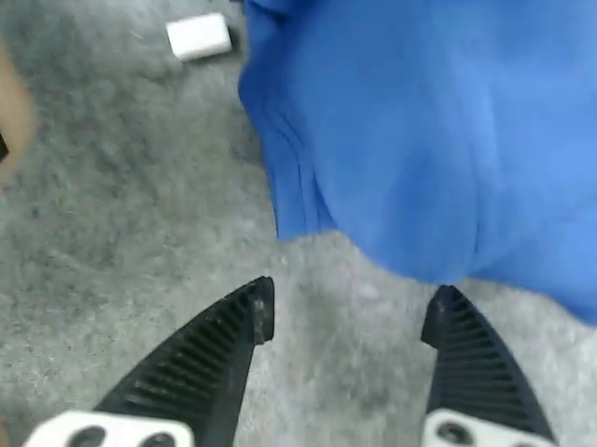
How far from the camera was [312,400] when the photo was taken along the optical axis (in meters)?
0.18

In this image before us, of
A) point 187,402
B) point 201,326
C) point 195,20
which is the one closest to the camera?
point 187,402

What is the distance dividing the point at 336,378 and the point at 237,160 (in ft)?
0.34

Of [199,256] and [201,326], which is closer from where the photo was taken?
[201,326]

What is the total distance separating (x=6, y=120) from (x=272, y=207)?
4.03 inches

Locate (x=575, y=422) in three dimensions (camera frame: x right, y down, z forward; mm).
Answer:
(131, 97, 204)

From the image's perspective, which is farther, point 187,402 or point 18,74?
point 18,74

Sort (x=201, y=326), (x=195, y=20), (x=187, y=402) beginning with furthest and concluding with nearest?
(x=195, y=20) > (x=201, y=326) > (x=187, y=402)

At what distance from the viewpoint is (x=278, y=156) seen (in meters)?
0.16

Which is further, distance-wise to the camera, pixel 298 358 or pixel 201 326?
pixel 298 358

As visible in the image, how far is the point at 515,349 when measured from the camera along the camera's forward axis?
19.5cm

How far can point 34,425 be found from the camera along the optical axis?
0.17 m

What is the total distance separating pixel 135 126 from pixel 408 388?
0.16 meters

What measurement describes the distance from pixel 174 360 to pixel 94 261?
9.0 centimetres

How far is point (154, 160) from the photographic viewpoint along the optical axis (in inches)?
6.41

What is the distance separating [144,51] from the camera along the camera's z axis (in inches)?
6.22

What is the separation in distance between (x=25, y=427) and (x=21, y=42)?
0.15 meters

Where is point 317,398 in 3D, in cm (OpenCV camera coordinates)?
(0.4, 7.6, 18.4)

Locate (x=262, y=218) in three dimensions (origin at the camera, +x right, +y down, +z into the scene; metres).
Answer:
(-0.018, -0.002, 0.172)

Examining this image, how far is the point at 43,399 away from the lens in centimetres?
16.6

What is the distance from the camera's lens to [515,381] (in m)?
0.09

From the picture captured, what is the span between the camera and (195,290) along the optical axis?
171mm

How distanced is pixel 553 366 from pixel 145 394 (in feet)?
0.63
